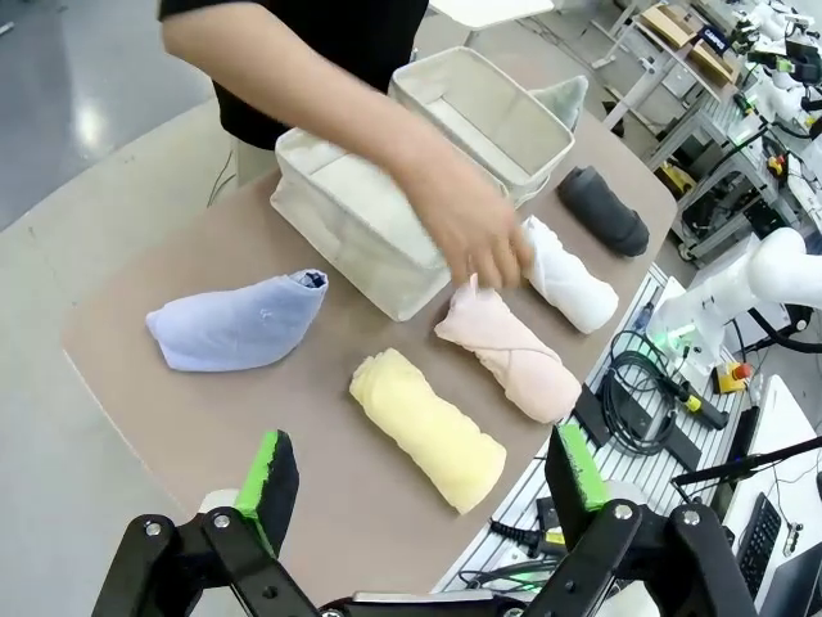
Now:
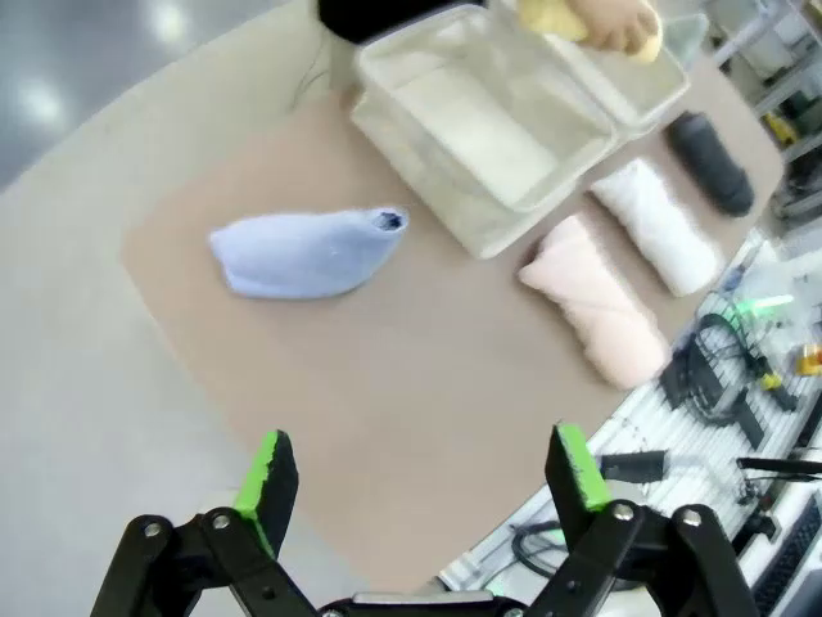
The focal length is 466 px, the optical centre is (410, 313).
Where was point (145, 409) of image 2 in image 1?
[86, 512]
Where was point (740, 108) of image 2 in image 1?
[630, 160]
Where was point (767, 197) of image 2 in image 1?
[663, 237]
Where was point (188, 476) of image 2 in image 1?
hidden
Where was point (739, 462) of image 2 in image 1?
[679, 479]
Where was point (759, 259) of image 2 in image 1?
[666, 294]
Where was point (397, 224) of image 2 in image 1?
[321, 282]
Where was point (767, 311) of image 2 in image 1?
[682, 339]
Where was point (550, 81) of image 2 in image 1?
[446, 155]
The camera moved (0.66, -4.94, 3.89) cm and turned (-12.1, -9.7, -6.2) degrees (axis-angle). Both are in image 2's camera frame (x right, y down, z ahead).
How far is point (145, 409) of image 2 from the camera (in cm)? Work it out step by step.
Match in image 1: (86, 512)
Lens distortion: too large to triangulate
Depth by eye ~ 128.2 cm
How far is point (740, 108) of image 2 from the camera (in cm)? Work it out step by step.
Match in image 1: (630, 160)
Lens distortion: too large to triangulate
Depth by eye ~ 77.6 cm
